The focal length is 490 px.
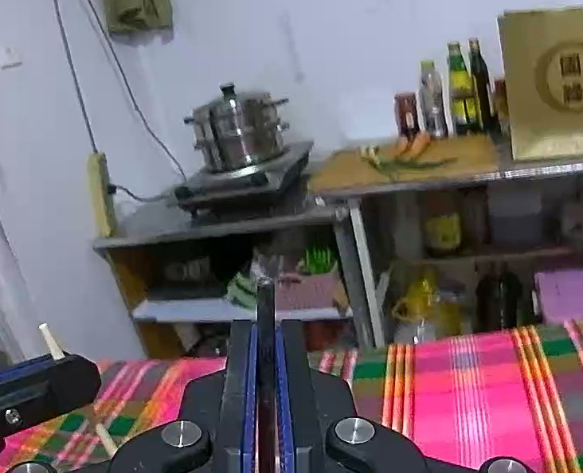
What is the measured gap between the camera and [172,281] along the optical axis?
57.02 inches

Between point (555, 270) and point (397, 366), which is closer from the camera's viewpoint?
point (397, 366)

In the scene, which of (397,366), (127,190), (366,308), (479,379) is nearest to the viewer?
(479,379)

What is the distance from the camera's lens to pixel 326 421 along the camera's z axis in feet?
0.284

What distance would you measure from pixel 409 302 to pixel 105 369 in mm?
980

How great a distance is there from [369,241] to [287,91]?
60.5cm

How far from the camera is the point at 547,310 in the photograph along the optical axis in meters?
1.111

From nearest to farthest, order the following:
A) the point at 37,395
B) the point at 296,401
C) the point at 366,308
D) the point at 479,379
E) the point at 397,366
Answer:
the point at 296,401 < the point at 37,395 < the point at 479,379 < the point at 397,366 < the point at 366,308

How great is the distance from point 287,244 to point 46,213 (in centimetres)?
63.8

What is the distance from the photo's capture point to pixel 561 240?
125.0cm

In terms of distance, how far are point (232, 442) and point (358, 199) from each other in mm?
1043

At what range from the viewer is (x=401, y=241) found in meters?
1.424

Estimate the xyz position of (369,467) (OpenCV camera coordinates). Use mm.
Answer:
(13, 38, 73)

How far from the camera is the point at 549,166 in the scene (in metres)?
0.918

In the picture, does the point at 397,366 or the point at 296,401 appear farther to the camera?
the point at 397,366

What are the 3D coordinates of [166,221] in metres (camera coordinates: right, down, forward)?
(-0.340, -0.039, 1.311)

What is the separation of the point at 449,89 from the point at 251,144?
1.937 ft

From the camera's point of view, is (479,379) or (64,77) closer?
(479,379)

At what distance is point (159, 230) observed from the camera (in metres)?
1.265

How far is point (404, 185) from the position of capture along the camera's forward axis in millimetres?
1013

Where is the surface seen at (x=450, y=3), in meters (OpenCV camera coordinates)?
(0.465, -0.659, 1.242)

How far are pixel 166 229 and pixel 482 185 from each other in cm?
87.4

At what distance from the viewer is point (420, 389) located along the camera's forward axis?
468 mm
